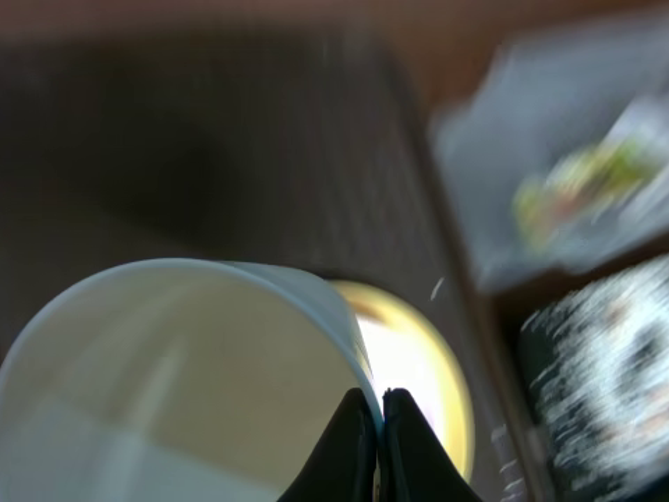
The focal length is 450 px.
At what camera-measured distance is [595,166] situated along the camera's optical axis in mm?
358

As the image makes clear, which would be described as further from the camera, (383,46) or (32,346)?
(383,46)

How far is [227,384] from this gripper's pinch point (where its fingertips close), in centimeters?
7.0

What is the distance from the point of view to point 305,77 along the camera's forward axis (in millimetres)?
324

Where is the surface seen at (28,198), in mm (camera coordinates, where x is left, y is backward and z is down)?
(168, -261, -29)

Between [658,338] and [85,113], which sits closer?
[85,113]

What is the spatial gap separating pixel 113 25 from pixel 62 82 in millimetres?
51

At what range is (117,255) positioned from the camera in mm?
268

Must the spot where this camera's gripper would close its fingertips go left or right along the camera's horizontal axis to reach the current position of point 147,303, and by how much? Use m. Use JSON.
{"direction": "left", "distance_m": 0.058}

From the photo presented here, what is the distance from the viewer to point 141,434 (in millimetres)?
140

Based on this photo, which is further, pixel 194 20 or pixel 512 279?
pixel 512 279

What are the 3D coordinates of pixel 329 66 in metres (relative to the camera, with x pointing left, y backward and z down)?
(0.003, -0.331, -0.135)

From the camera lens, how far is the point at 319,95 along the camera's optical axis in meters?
0.324

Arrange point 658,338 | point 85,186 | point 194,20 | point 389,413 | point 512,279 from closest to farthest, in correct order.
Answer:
point 389,413 < point 85,186 < point 194,20 < point 512,279 < point 658,338

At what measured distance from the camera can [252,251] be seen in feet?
0.952

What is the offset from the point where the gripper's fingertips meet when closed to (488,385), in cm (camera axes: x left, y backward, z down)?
(-10.4, -22.2, 6.3)

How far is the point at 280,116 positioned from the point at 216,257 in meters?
0.106

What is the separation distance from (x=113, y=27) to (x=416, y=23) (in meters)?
0.222

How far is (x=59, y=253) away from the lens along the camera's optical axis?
0.261 meters

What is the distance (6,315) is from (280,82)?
0.213 metres

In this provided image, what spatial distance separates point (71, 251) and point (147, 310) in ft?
0.534

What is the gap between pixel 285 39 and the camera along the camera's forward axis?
32.3cm

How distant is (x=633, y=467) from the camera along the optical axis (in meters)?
0.341

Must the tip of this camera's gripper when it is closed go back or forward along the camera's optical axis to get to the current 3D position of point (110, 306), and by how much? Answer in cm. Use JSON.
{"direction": "forward", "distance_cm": 2.7}

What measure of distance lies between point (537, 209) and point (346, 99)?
0.556 ft

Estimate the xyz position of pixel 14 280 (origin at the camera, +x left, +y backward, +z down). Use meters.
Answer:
(0.169, -0.252, 0.016)

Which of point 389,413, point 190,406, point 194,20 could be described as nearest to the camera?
point 389,413
